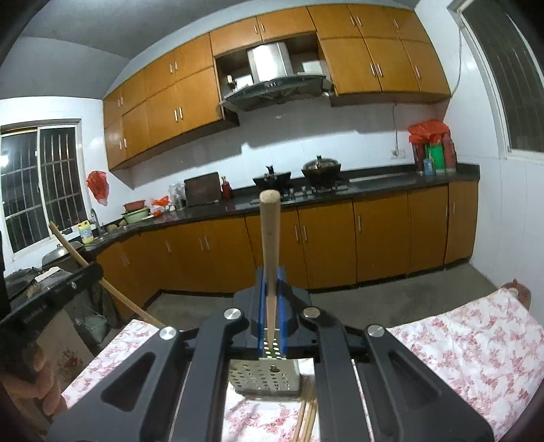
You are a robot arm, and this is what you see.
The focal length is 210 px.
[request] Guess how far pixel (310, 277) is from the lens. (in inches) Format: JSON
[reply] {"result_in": 60.7}
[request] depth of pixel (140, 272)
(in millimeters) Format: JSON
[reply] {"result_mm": 1700}
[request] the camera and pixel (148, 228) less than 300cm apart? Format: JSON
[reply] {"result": true}
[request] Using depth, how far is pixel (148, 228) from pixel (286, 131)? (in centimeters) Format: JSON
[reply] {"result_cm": 157.8}
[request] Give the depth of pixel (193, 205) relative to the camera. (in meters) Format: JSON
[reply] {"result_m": 2.103}
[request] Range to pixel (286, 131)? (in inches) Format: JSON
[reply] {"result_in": 71.2}
